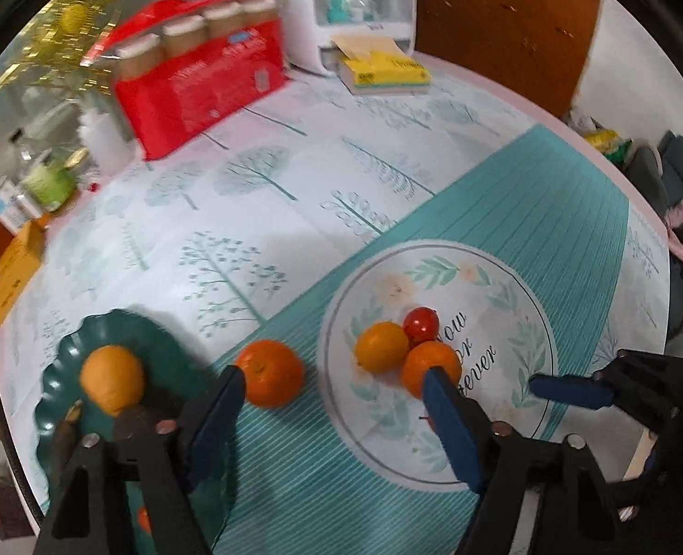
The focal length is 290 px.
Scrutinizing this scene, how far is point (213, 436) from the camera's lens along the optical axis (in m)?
0.08

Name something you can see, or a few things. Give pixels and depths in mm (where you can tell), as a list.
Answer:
- yellow tissue box [388, 73]: 364 mm
- loose orange [269, 373]: 158 mm
- round tabletop [285, 204]: 271 mm
- scalloped green plate [68, 353]
- white appliance [359, 9]
- red tomato [421, 324]: 184 mm

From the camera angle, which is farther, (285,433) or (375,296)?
(375,296)

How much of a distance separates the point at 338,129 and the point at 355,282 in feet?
0.75

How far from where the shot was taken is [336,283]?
0.23 m

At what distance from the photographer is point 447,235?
24.9cm

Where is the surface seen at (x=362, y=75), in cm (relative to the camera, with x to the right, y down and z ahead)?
(3.5, -31.5, 36.2)

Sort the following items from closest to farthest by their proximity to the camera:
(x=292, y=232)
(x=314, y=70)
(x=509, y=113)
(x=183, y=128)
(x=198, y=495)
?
(x=198, y=495) → (x=292, y=232) → (x=183, y=128) → (x=509, y=113) → (x=314, y=70)

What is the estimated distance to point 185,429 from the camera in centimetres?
6.8

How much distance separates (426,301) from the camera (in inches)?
8.54

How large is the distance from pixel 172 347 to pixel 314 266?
0.13 meters

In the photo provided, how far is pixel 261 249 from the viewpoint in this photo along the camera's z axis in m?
0.24

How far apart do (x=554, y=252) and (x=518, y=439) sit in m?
0.26

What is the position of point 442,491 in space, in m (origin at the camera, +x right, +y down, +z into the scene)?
(0.071, 0.143, 0.145)

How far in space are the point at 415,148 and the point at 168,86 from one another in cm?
33.0

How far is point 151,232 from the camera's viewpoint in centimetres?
26.5

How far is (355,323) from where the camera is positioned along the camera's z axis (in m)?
0.21

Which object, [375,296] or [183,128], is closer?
[375,296]
